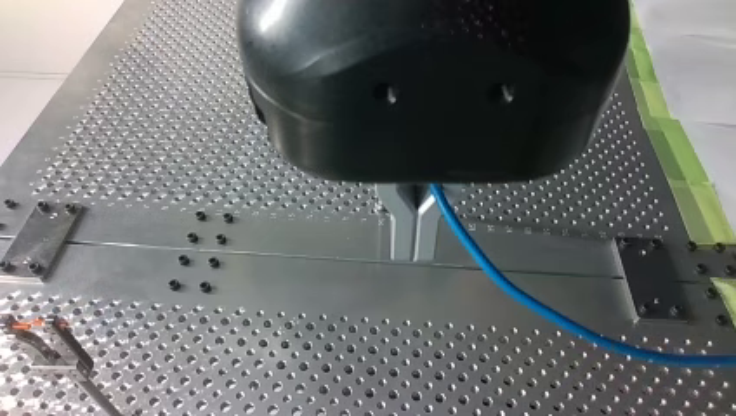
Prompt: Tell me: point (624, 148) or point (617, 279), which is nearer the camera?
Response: point (617, 279)

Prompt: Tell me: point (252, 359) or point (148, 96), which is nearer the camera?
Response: point (252, 359)

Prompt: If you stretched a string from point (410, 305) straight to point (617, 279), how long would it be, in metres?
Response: 0.212

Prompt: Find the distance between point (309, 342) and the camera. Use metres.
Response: 0.483

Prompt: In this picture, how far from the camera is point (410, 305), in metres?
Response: 0.509

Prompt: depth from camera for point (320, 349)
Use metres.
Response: 0.478

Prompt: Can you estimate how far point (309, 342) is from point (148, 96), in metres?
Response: 0.439

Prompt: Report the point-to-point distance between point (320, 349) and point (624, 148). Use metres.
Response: 0.457

